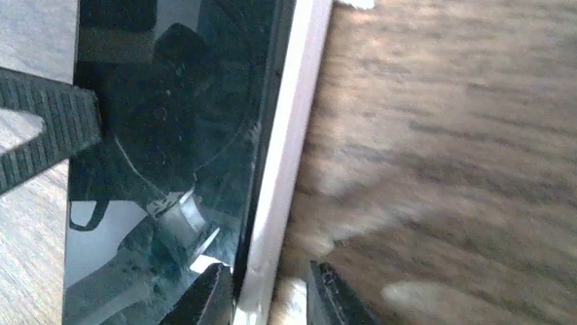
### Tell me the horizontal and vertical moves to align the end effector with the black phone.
0.8 inches to the left / 2.5 inches up.

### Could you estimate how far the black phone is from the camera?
Around 3.8 inches.

